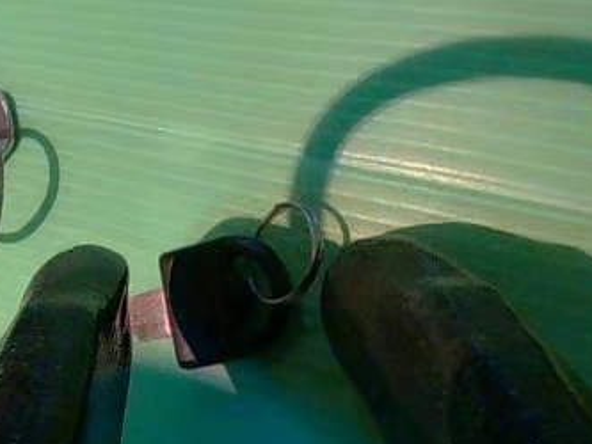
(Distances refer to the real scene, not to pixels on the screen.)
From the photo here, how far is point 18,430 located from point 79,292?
0.075ft

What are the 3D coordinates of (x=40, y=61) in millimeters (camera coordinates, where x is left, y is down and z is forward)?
(51, -32, 138)

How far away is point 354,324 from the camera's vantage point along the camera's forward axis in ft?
0.323

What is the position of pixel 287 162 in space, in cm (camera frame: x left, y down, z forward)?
(0.2, -0.9, 11.6)

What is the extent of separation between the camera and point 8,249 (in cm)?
13.8

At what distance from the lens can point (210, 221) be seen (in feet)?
0.394

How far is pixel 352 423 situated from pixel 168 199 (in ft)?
0.157

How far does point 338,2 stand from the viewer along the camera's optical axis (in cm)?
11.5

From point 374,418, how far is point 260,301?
0.024 m

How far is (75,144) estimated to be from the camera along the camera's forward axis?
0.133 meters

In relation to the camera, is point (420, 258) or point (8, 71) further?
point (8, 71)

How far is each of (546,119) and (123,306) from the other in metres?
0.061

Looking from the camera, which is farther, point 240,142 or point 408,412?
point 240,142

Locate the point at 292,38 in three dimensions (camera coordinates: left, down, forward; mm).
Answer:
(1, -30, 118)

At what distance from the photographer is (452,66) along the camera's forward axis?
108 mm

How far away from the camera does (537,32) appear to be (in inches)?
4.07

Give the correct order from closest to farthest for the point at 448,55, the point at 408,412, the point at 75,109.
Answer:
the point at 408,412
the point at 448,55
the point at 75,109

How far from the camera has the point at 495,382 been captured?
0.070 meters

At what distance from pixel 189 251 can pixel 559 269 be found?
0.051m

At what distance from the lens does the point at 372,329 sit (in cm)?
9.2

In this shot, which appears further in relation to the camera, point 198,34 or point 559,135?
point 198,34

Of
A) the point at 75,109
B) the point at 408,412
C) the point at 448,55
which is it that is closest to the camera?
the point at 408,412

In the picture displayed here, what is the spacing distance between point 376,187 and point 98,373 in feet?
0.182
